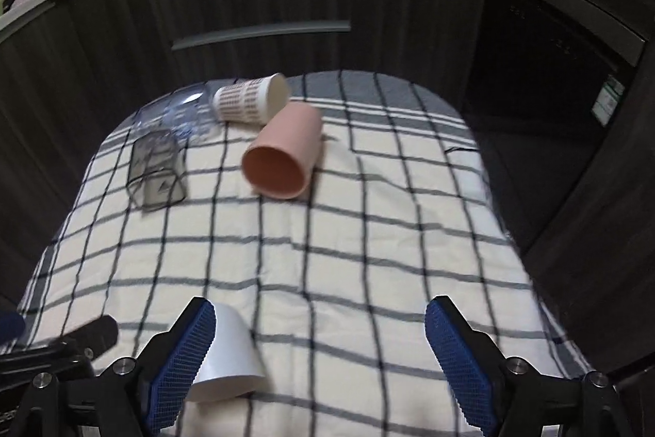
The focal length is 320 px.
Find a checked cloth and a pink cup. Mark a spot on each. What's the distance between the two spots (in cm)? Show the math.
Checked cloth: pixel (356, 435), depth ≈ 20.0 cm
Pink cup: pixel (284, 146), depth ≈ 30.1 cm
Offset in the image plane ≈ 24.3 cm
Depth offset = 30.1 − 20.0 = 10.1 cm
Distance = √(offset in the image plane² + depth offset²) = √(24.3² + 10.1²) = 26.3 cm
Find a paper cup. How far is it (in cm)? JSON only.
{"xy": [253, 102], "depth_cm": 38.8}
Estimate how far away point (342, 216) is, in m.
0.33
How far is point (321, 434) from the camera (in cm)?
20.3
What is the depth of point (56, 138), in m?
0.78
